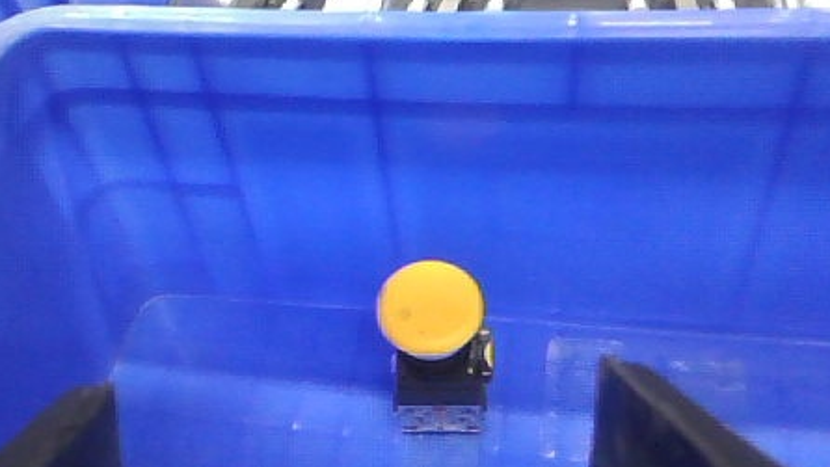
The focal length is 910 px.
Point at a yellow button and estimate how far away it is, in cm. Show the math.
Location: (430, 306)
Endpoints: (378, 309), (484, 309)
Apparent size = 484 − 378 = 106 px
Real size ≈ 3.8 cm
Depth = focal length × real size / apparent size = 910 × 3.8 / 106 = 32.6 cm
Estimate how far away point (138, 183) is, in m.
0.389
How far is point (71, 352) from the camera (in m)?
0.388
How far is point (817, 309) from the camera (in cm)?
36.7
